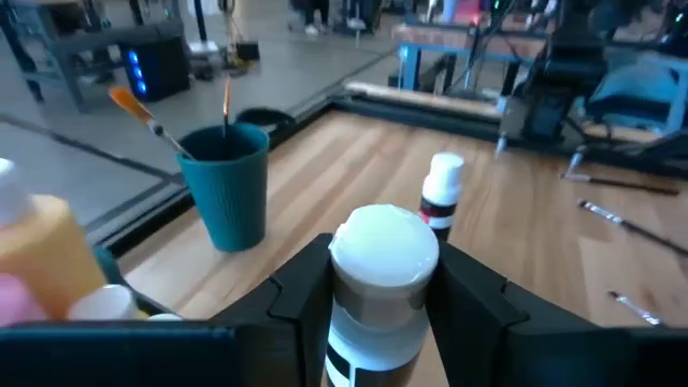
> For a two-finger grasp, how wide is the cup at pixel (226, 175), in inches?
2.5 in
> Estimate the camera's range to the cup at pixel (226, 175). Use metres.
0.282 m
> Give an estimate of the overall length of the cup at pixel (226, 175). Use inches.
4.6 in
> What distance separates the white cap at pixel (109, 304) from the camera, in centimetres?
16.6 cm
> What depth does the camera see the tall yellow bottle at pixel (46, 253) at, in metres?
0.157 m
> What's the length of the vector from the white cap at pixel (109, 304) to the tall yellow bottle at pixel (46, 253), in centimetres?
3.6 cm
